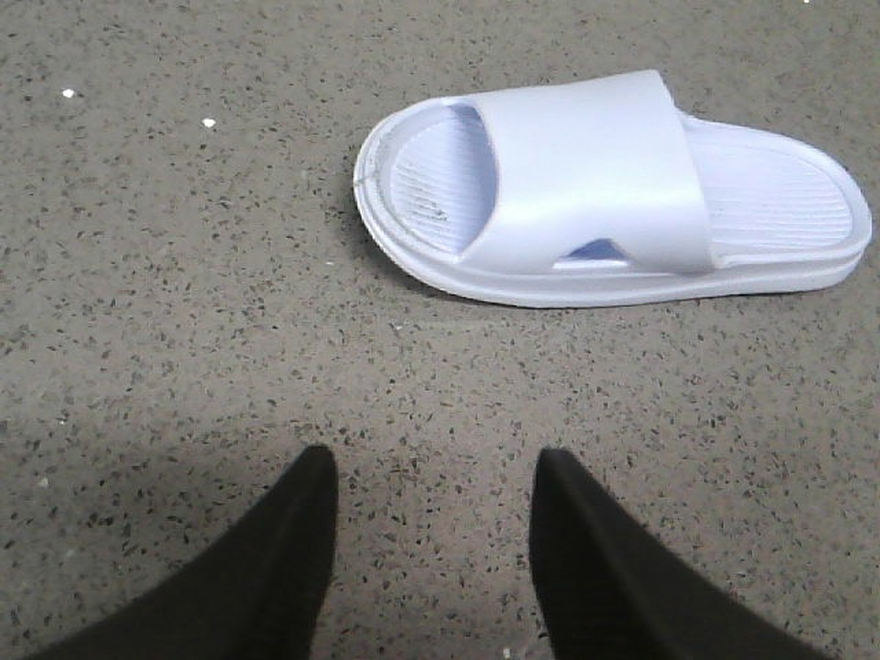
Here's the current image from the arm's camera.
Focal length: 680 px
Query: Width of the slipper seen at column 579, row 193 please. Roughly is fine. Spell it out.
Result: four inches
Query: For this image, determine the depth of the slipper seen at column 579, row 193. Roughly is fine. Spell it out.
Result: ten inches
